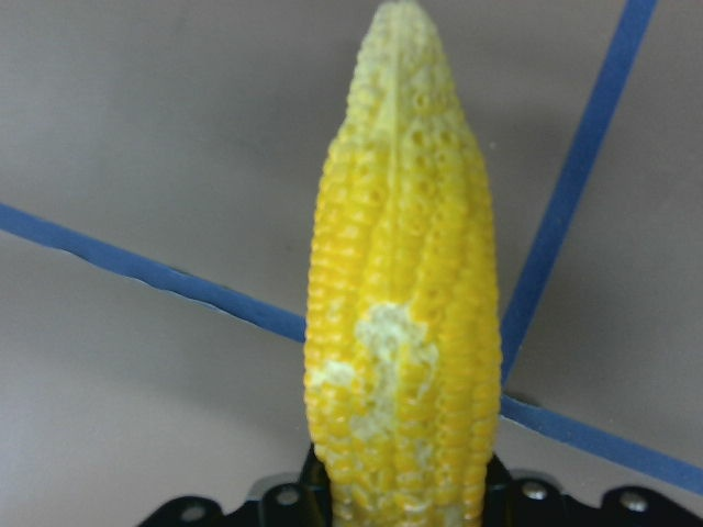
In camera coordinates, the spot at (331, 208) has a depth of 0.11 m.
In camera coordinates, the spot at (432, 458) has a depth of 0.11 m.
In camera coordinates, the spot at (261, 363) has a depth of 0.20 m.
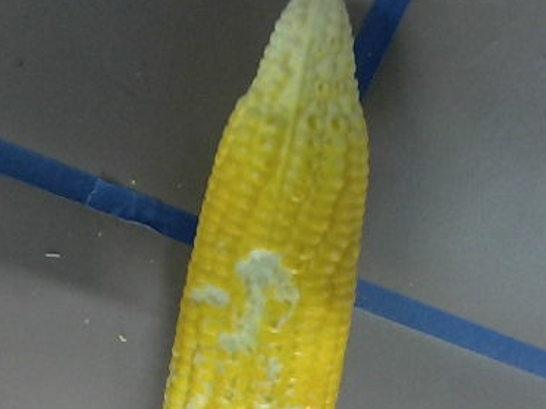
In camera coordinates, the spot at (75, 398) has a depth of 0.24 m.
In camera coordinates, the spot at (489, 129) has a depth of 0.22 m.
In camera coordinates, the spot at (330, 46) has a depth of 0.18 m.
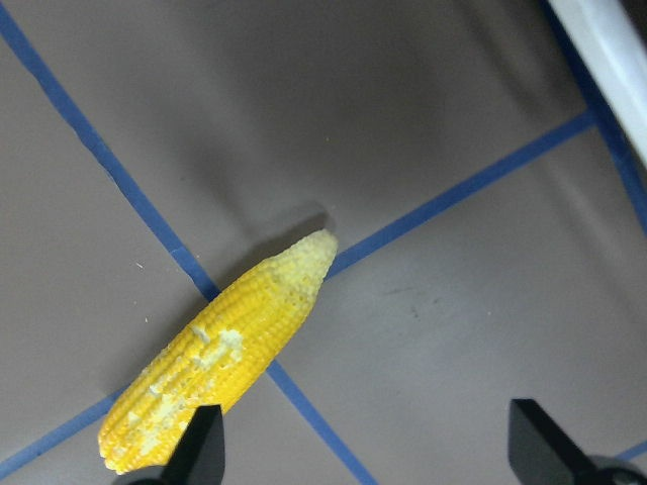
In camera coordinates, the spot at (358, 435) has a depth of 0.32 m.
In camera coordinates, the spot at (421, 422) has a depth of 0.32 m.
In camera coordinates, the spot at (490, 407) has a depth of 0.31 m.
